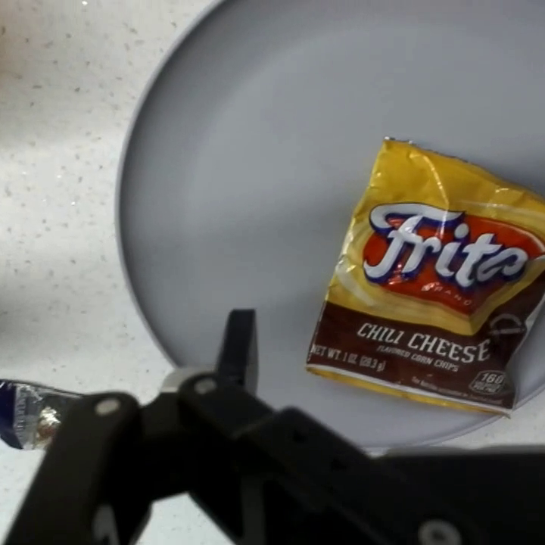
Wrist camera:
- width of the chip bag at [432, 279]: 111 millimetres
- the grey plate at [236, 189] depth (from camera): 280 millimetres
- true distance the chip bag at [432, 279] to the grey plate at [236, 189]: 109 millimetres
